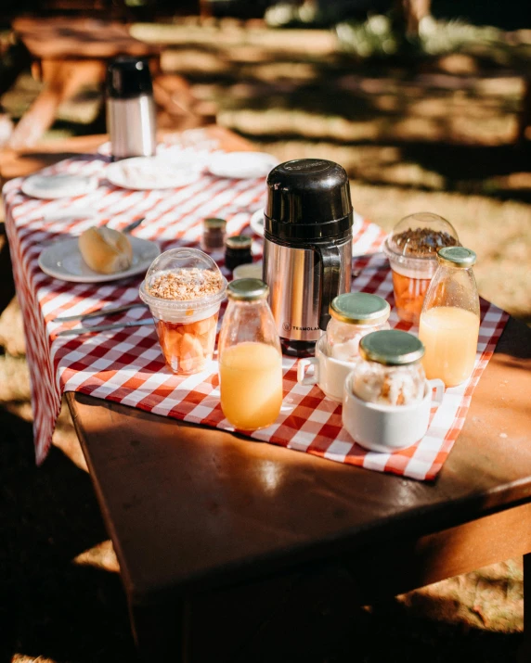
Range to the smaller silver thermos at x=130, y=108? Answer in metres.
2.060 metres
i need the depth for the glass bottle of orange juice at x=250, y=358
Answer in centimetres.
115.5 centimetres
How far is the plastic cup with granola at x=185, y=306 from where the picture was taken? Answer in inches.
48.5 inches
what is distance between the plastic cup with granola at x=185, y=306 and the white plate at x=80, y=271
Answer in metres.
0.365 metres
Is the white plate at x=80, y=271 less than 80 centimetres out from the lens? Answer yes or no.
no
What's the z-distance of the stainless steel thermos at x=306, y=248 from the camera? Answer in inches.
48.6 inches
